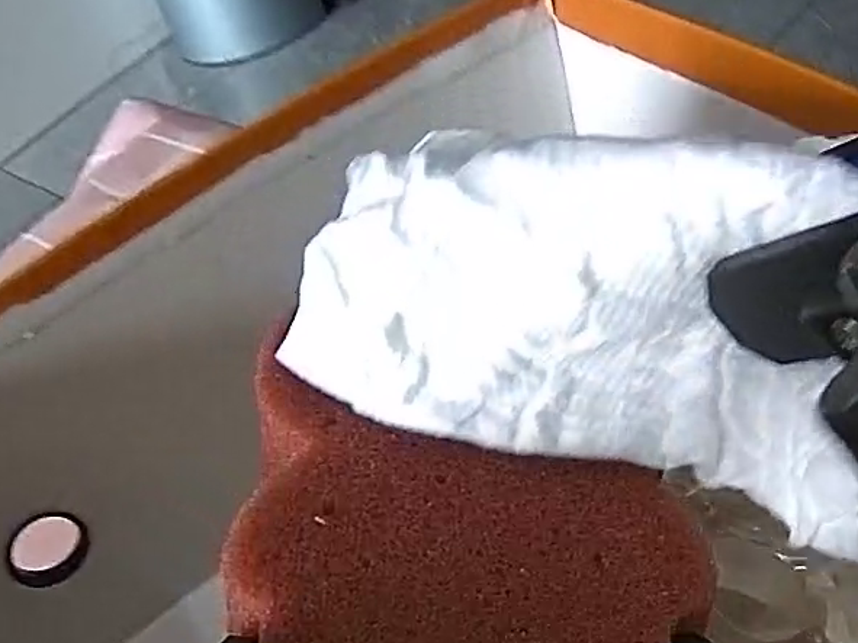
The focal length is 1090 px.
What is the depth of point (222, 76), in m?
1.383
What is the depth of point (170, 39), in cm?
147.8
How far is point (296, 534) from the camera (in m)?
0.145
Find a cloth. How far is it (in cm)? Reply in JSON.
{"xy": [498, 295], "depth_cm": 15.6}
